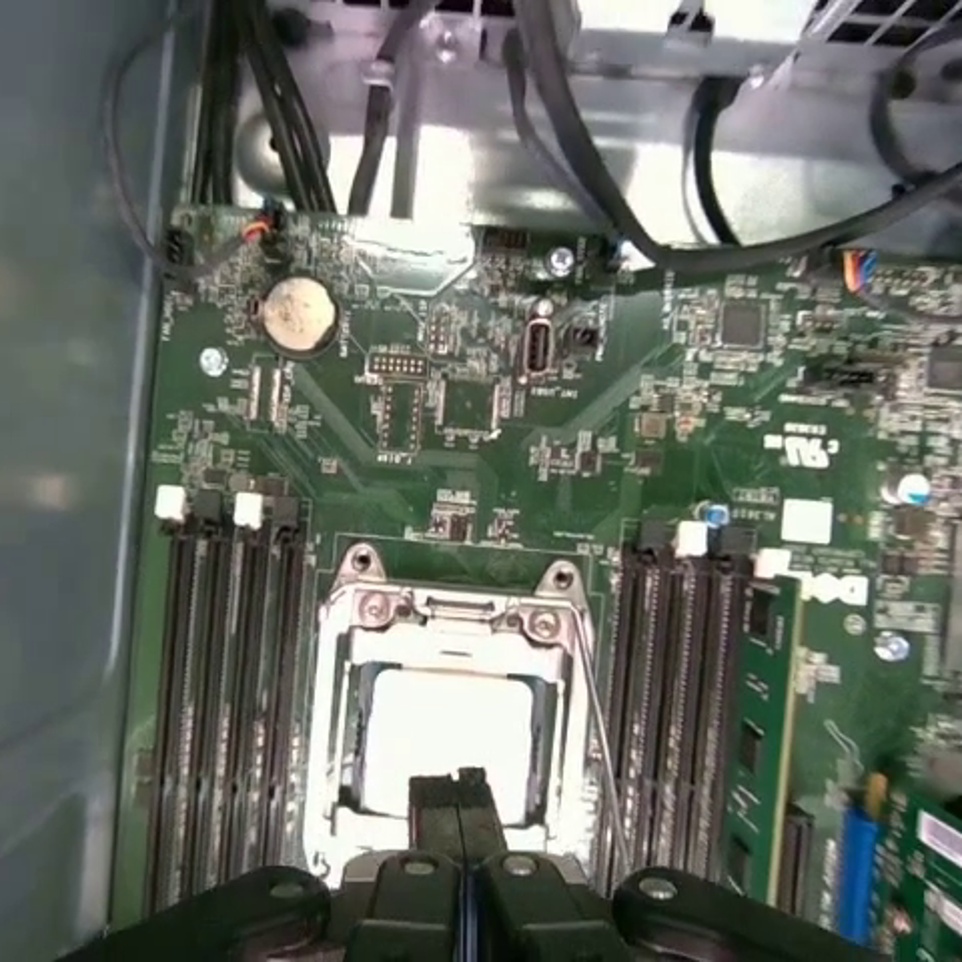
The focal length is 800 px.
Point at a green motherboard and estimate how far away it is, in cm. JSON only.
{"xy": [457, 411], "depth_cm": 22.2}
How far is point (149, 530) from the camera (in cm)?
22.1
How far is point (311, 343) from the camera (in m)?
0.216
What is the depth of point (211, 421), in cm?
22.3
